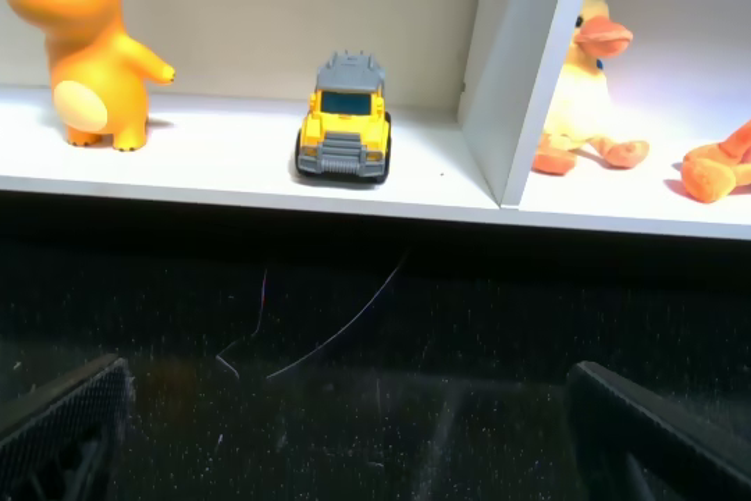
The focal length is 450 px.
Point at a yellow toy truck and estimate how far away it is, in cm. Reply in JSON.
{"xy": [344, 144], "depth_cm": 28.1}
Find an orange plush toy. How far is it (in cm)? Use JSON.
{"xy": [102, 63], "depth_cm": 30.9}
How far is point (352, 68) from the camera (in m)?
0.296
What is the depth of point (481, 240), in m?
0.435
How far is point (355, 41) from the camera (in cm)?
41.1
